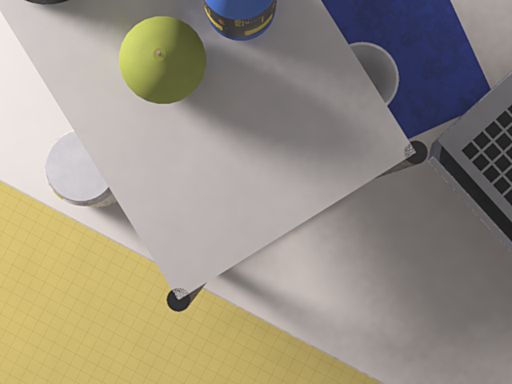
Find the depth of pixel (326, 192). Around 79.4 cm
How far back from the lens is pixel (478, 363)? Around 137.9 cm
camera to pixel (137, 230) distance pls Around 79.4 cm
Tell me which of pixel (467, 40) and pixel (325, 40) sits nearer to the lens. Pixel (325, 40)
